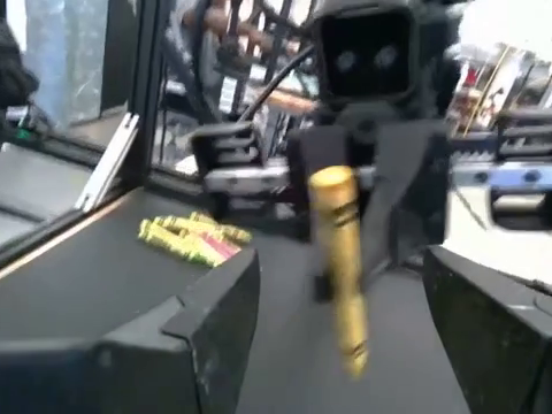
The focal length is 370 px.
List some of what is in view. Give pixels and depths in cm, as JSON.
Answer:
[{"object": "crayon", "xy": [338, 265], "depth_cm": 11.4}]

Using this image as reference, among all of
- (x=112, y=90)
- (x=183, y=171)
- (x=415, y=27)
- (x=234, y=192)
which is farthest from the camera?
(x=112, y=90)

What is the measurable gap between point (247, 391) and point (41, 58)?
2789 mm

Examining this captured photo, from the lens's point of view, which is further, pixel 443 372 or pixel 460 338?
pixel 443 372

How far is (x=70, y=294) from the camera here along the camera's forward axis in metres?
0.375

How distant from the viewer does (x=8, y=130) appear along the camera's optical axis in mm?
621

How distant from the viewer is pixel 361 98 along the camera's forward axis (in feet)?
0.546

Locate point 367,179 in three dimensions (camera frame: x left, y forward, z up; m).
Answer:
(-0.041, 0.163, 0.012)

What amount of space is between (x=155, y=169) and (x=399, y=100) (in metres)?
0.533

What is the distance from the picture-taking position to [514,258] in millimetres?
2801

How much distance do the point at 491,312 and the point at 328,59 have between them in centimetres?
12.8

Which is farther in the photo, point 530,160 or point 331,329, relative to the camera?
point 331,329

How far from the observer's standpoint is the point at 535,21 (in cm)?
429.3

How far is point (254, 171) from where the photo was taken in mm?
200

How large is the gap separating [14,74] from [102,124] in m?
2.817

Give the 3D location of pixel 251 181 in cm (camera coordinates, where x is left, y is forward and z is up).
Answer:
(1.3, 20.0, 1.4)

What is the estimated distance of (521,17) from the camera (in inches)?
170.94

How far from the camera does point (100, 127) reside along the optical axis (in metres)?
3.178
